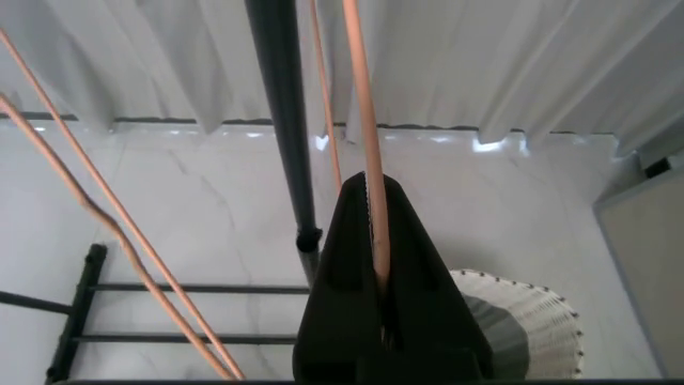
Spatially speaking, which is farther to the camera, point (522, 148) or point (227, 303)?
point (522, 148)

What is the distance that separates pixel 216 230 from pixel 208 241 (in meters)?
0.042

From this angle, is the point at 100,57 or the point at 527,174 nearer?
the point at 100,57

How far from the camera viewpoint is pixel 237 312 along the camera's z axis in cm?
105.2

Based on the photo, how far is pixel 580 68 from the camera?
1030 millimetres

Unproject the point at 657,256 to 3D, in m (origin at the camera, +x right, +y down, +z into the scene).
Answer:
(0.967, 0.191, 1.037)

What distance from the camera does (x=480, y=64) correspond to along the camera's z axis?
1070 mm

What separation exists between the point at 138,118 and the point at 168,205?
0.389m

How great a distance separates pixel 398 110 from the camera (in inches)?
49.91

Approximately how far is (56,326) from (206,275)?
0.446 metres

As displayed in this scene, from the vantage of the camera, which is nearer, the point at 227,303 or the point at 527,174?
the point at 227,303

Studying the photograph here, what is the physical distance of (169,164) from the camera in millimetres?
1252

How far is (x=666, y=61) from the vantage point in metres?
1.014

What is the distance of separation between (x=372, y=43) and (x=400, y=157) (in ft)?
1.653

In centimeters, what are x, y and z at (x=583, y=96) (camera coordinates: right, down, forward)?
(77.8, -30.8, 109.3)

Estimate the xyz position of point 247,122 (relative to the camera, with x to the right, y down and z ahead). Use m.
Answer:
(-0.352, -0.271, 1.329)

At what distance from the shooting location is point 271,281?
109.8 cm

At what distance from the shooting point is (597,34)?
0.924 metres

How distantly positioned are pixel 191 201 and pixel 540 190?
1.262 metres

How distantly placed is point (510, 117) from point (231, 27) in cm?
98.9

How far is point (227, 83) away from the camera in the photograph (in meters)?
1.186
